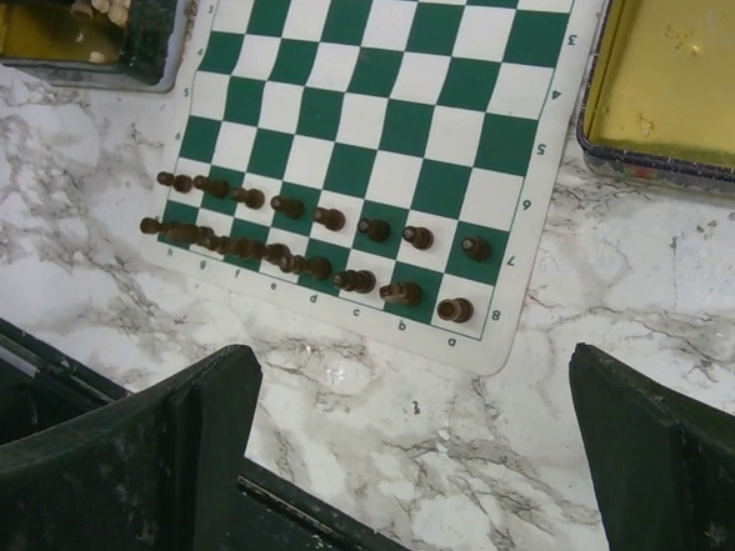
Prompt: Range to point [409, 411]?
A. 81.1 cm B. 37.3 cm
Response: B

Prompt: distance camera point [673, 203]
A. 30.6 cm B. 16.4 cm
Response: A

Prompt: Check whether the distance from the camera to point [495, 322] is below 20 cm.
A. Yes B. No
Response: B

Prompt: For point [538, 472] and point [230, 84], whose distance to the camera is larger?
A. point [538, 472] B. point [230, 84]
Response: B

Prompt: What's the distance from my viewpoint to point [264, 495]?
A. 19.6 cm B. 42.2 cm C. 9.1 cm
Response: B

